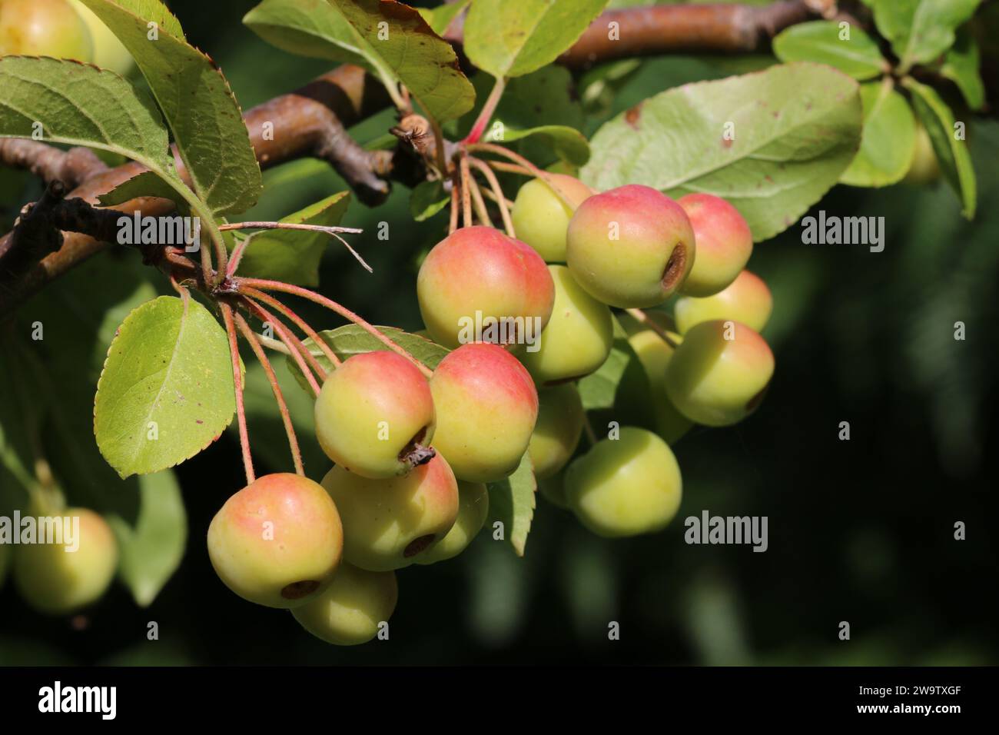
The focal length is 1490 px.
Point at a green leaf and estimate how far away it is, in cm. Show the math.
Position in the image: (755, 148)
Edges: (590, 158), (860, 128)
Apparent span = sqrt((860 - 590)^2 + (158 - 128)^2) = 272 px
Real span ≈ 6.2 cm
Distance = focal length * real span / apparent span = 1490 * 6.2 / 272 = 34.0 cm
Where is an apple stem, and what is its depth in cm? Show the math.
Position in the image: (333, 308)
Edges: (240, 278), (432, 370)
Apparent span = sqrt((432 - 240)^2 + (370 - 278)^2) = 213 px
Real span ≈ 4.0 cm
Distance = focal length * real span / apparent span = 1490 * 4.0 / 213 = 28.0 cm
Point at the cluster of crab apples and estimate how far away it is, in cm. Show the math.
Position in the image: (512, 398)
Edges: (236, 590), (748, 230)
Apparent span = sqrt((748 - 236)^2 + (590 - 230)^2) = 626 px
Real span ≈ 11.9 cm
Distance = focal length * real span / apparent span = 1490 * 11.9 / 626 = 28.3 cm
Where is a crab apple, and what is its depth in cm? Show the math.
Position in the image: (482, 288)
Edges: (416, 286), (553, 290)
Apparent span = sqrt((553 - 416)^2 + (290 - 286)^2) = 137 px
Real span ≈ 2.6 cm
Distance = focal length * real span / apparent span = 1490 * 2.6 / 137 = 28.3 cm
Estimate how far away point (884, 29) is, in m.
0.40
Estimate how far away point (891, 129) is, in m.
0.39
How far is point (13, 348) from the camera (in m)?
0.38
